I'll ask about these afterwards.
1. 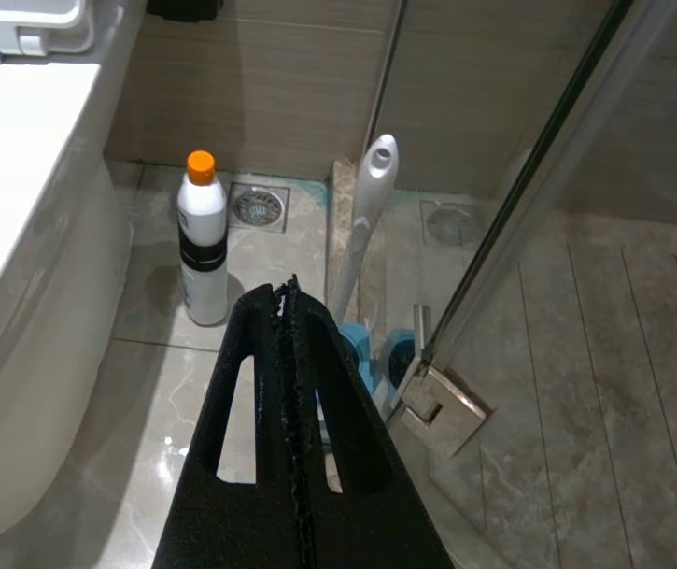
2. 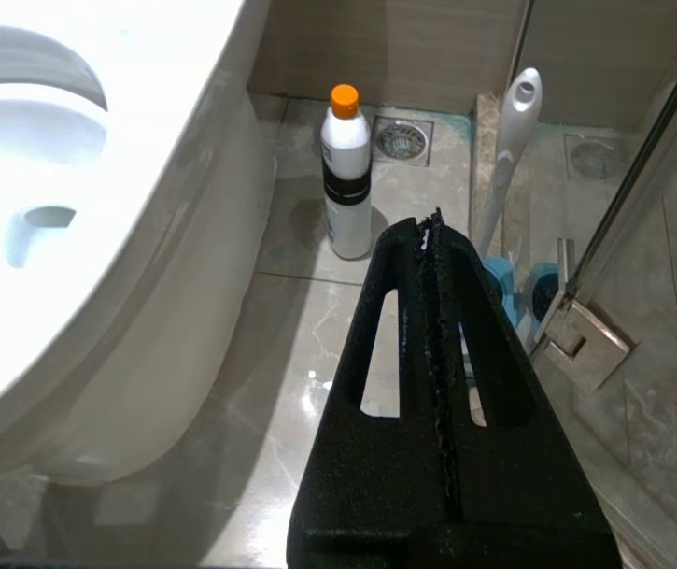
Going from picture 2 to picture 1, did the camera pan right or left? right
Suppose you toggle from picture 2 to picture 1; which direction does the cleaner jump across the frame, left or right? left
